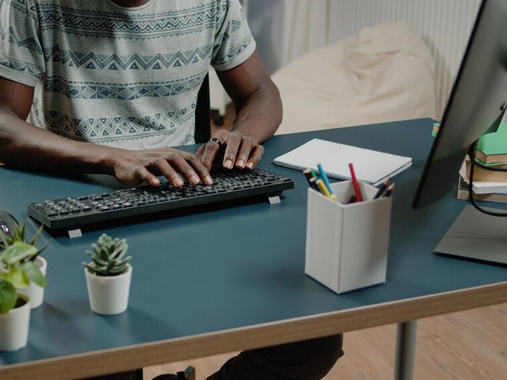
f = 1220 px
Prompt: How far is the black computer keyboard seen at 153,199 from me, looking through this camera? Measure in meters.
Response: Close to 1.870 m.

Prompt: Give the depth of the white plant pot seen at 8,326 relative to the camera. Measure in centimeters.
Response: About 150.8 cm.

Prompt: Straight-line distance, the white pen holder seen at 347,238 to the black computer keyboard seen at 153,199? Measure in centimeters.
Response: approx 36.2 cm

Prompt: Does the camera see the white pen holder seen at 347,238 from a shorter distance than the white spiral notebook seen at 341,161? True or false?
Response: True.

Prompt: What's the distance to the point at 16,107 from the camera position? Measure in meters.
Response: Depth: 2.233 m.

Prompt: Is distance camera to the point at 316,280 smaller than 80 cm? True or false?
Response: False.

